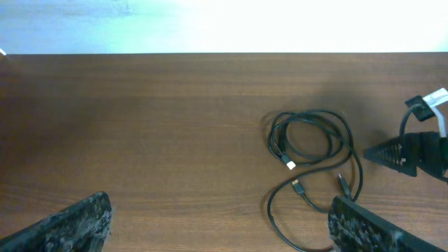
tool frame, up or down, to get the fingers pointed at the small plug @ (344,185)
Down

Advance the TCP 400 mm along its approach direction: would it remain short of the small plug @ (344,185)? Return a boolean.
false

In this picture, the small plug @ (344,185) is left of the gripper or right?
Right!

